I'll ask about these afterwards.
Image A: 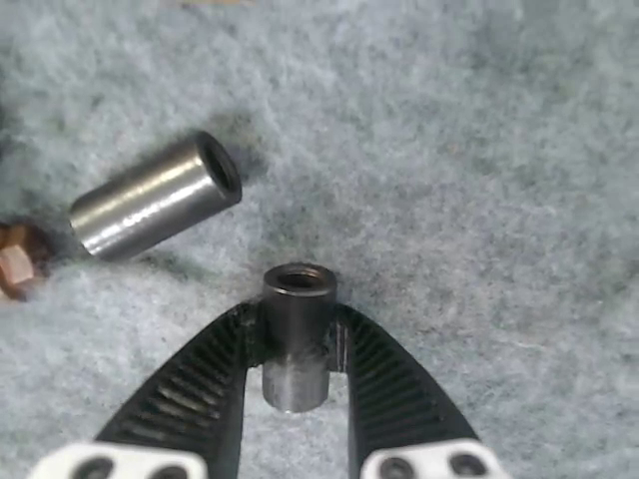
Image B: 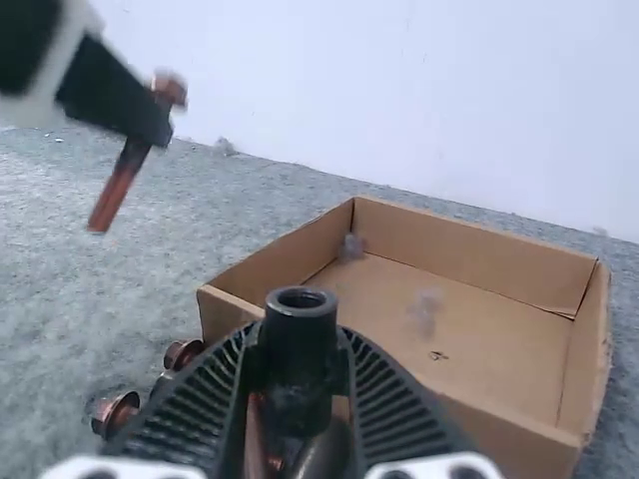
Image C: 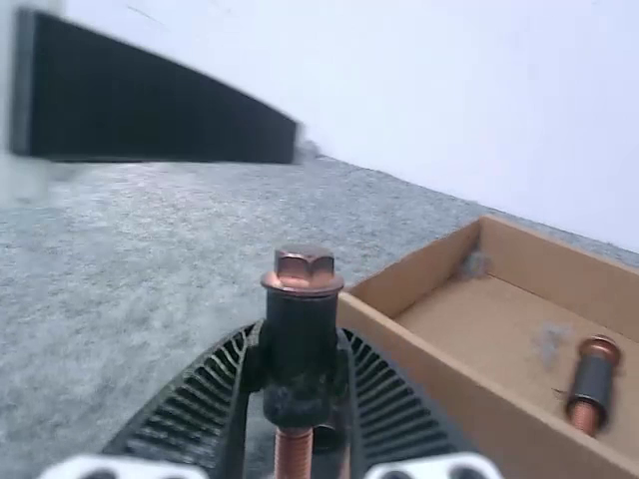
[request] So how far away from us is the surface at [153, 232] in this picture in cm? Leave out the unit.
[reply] 33.3
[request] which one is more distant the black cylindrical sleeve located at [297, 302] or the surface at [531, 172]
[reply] surface at [531, 172]
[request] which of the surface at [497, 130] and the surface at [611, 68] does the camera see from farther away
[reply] surface at [497, 130]
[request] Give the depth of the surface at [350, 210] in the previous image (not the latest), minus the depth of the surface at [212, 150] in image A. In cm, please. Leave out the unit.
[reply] 20.7
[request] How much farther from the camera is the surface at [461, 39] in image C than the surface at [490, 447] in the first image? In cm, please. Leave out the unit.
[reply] 27.1
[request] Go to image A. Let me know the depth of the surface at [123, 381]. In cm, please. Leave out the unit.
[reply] 12.8
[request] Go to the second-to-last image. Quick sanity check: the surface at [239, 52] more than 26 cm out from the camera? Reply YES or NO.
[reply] YES
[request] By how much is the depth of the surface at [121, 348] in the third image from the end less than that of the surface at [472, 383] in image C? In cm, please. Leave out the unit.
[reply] 4.6
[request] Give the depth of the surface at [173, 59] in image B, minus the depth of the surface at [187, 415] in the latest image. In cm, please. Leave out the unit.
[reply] 43.9
